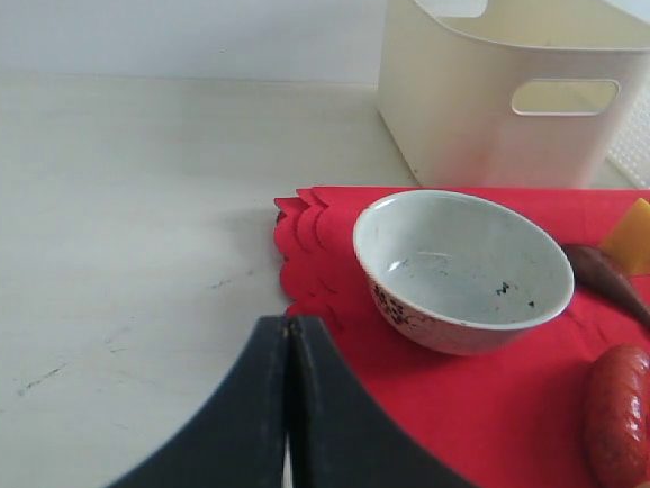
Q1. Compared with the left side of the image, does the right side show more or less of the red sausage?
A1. More

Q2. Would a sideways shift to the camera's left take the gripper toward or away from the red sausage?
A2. Away from

